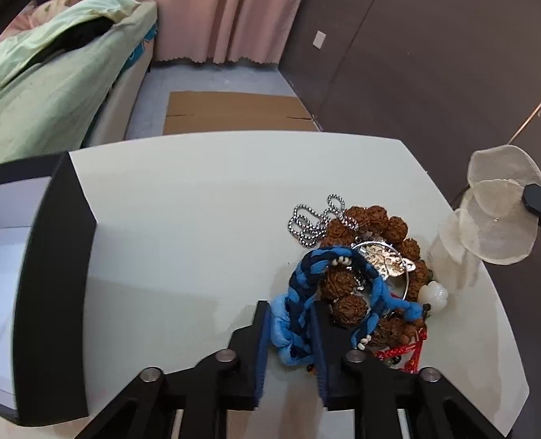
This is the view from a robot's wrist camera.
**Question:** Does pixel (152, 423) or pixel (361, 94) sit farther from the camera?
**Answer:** Pixel (361, 94) lies farther out.

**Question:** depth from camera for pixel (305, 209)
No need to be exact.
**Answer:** Its depth is about 176 millimetres.

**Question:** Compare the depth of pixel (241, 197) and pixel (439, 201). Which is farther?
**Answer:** Pixel (439, 201) is further away.

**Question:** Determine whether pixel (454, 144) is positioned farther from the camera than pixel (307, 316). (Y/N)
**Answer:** Y.

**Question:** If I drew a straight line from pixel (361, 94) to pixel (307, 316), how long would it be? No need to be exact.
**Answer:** It's about 920 millimetres.

